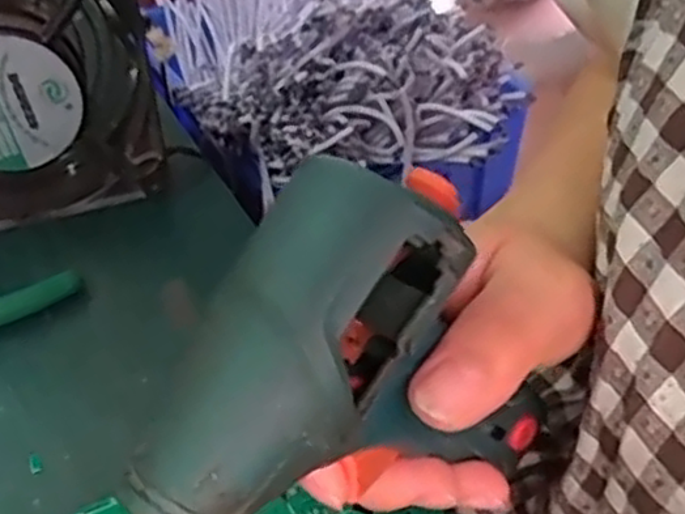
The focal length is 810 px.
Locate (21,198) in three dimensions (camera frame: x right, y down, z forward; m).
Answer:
(-0.150, -0.027, 0.371)

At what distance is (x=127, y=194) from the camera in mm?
373

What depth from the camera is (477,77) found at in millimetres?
910

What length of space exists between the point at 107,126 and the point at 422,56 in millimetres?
524

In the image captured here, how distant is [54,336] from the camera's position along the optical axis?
314 millimetres

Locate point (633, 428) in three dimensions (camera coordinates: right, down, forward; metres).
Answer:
(0.072, 0.044, 0.211)

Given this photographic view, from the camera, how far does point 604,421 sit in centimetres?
22.3

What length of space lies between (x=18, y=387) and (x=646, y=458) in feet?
0.71

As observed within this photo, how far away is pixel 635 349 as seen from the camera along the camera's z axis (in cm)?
21.3

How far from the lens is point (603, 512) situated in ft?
0.75

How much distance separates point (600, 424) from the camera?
0.739 ft

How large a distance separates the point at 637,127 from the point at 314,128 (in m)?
0.65

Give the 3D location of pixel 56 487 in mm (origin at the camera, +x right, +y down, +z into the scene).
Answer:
(-98, 79, 263)

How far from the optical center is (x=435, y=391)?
0.611ft

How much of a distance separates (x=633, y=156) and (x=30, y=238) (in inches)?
10.09

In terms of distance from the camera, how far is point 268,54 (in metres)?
0.86
